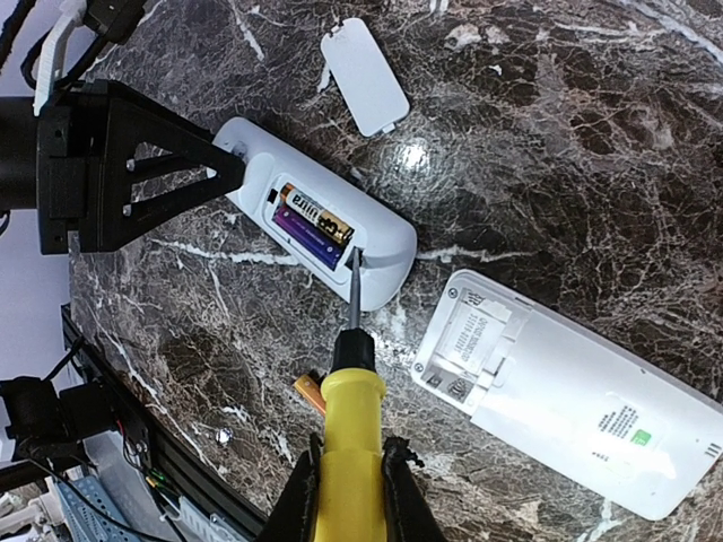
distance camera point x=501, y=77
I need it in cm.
The camera is separated from point x=501, y=77 by 13.8 centimeters.
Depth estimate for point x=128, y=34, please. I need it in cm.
The depth of point x=128, y=34 is 13.1 centimeters.
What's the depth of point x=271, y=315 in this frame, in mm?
Point x=271, y=315 is at a depth of 223 millimeters.
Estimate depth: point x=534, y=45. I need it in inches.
The range from the camera to point x=534, y=45 is 5.0 inches.
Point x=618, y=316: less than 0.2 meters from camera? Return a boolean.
True
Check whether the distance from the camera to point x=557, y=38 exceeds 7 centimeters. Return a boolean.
True
